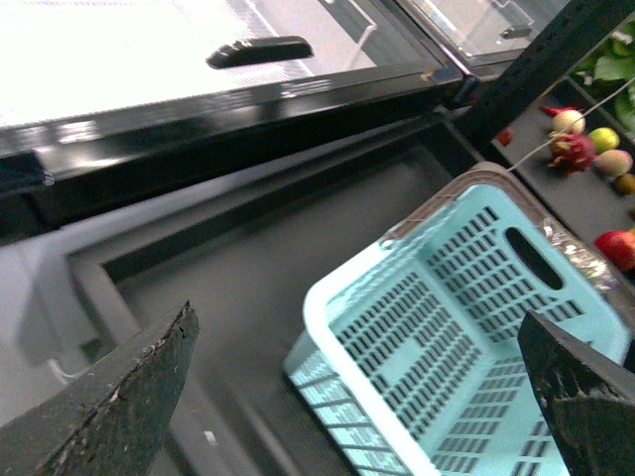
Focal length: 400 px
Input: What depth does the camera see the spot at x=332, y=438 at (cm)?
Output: About 46 centimeters
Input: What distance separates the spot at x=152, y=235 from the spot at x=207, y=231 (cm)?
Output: About 8 centimeters
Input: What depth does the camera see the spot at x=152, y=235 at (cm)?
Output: About 43 centimeters
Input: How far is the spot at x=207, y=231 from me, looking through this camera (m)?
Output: About 0.50 meters
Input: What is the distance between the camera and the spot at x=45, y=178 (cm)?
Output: About 32 centimeters
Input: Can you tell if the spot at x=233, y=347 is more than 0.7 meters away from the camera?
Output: No
